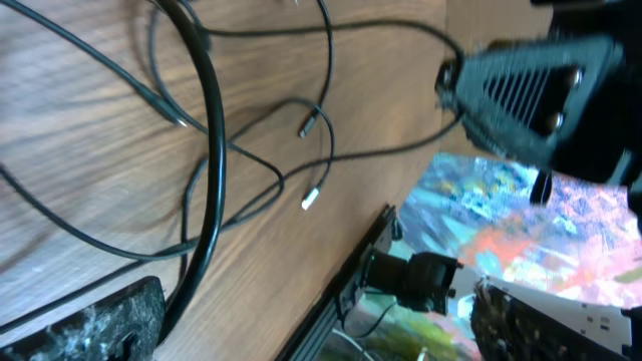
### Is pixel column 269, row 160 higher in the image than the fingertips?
Yes

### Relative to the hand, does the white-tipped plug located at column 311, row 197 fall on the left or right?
Left

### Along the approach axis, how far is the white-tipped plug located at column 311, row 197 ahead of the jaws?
291 mm

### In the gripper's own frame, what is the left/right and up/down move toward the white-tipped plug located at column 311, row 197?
Left: 13 mm; down: 128 mm

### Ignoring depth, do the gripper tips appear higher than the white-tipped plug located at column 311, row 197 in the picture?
No

